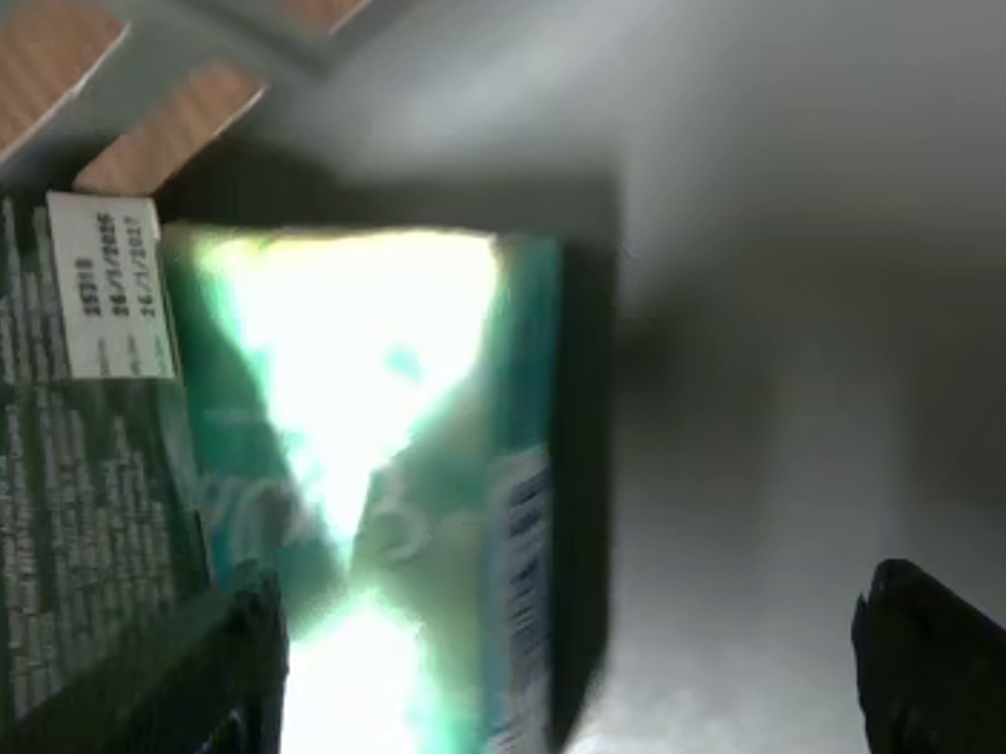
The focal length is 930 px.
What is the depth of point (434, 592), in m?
0.11
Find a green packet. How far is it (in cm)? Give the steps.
Location: (368, 339)
Opposite edges: (204, 509), (548, 517)
Apparent size = √((548 - 204)² + (517 - 509)²) = 344 px
Real size ≈ 4.4 cm
Distance from the camera = focal length · real size / apparent size = 930 · 4.4 / 344 = 11.9 cm
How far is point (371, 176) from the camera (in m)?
0.14
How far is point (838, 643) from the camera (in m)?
0.12
